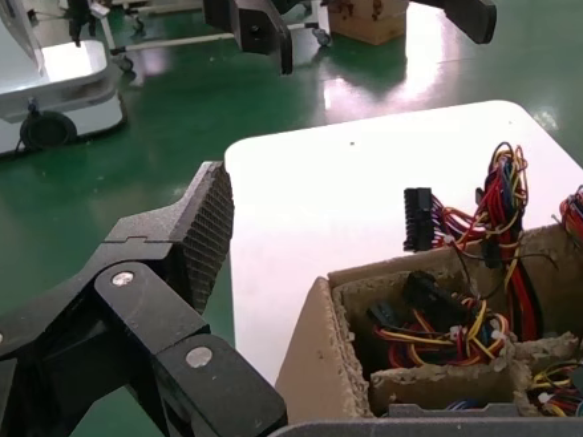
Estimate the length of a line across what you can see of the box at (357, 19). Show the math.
Actual size ≈ 43.1 cm
Edges: (328, 19), (405, 19)
Apparent size = 405 − 328 = 77 px
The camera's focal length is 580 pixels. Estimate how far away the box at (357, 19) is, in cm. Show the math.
Distance = focal length × actual size ÷ apparent size = 580 × 43.1 ÷ 77 = 324.6 cm
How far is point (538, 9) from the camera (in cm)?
343.4
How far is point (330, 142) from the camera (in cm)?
103.0
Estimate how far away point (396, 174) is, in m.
0.940
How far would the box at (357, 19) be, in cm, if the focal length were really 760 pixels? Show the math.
Distance = focal length × actual size ÷ apparent size = 760 × 43.1 ÷ 77 = 425.4 cm
